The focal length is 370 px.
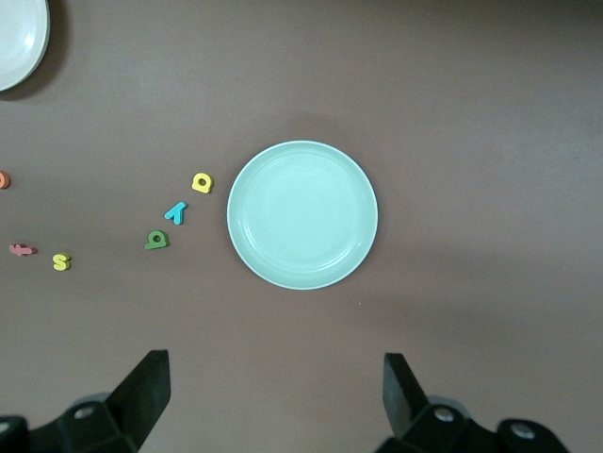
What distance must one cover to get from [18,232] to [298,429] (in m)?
0.52

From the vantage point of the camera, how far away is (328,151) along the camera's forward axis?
46.8 centimetres

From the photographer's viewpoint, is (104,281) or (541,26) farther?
(104,281)

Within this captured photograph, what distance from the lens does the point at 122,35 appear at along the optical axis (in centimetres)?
47.4

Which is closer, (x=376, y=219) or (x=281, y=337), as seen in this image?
(x=376, y=219)

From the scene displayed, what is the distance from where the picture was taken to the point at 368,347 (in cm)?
53.6

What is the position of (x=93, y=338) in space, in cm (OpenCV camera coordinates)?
(-32.6, 17.1, 56.1)

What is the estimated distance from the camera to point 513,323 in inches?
20.32

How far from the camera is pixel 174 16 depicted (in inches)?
18.37

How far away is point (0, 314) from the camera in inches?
22.14

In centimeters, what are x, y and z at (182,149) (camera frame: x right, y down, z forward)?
(-16.7, -10.7, 49.8)

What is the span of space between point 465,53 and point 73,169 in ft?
1.81

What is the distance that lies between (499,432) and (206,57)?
0.50 metres

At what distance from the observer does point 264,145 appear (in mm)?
491

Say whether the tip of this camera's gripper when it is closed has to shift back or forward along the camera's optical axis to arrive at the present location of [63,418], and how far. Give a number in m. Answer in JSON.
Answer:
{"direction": "back", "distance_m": 0.063}

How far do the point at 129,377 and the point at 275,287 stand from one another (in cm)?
40.8

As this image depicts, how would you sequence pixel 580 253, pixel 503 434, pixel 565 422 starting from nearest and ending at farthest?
pixel 503 434, pixel 580 253, pixel 565 422

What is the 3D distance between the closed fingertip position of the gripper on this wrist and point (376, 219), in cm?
33.6

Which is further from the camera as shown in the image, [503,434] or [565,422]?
[565,422]

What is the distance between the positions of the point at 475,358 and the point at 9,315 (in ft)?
2.33

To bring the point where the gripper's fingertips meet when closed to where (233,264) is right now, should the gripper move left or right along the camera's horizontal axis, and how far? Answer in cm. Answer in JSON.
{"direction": "left", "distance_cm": 9.1}

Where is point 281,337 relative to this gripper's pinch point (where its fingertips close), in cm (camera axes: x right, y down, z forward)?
(-2.3, 10.3, 37.8)

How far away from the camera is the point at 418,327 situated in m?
0.53

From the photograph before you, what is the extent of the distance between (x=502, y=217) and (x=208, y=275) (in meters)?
0.42

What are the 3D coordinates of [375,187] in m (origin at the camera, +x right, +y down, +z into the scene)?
(0.096, -0.055, 0.492)

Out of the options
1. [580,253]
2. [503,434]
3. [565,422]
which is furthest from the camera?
[565,422]

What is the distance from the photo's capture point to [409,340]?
53.0cm
